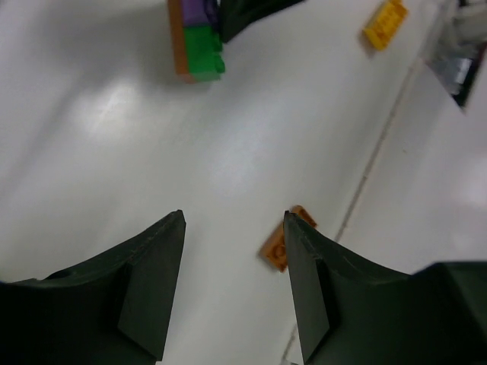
Suppose the orange-brown studded plastic brick at (272, 251) is dragged straight away from the small purple brick at (195, 15). Which way does it move in the camera's view, right or left? Format: JSON
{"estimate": "right"}

If you sort the orange-brown studded plastic brick at (272, 251) and the small purple brick at (195, 15) by x ascending, which is at index 0, the small purple brick at (195, 15) or the orange-brown studded plastic brick at (272, 251)? Format: JSON
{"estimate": "the small purple brick"}

